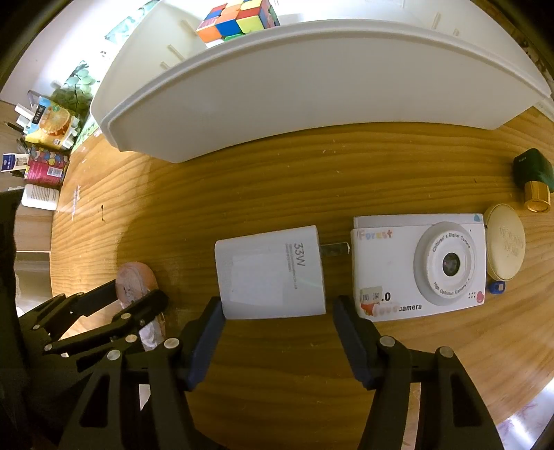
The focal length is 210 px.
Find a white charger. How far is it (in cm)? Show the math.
Position in the image: (272, 273)
Edges: (279, 231), (290, 316)
Size in the image = √((290 − 279)² + (316 − 231)²) = 86 px
Actual size ≈ 4.3 cm
Distance = focal length × actual size / size in the image = 210 × 4.3 / 86 = 10.5 cm
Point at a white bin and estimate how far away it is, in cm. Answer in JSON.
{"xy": [311, 86], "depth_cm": 8.1}
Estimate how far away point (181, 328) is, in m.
0.149
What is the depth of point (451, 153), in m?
0.107
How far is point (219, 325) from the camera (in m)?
0.103
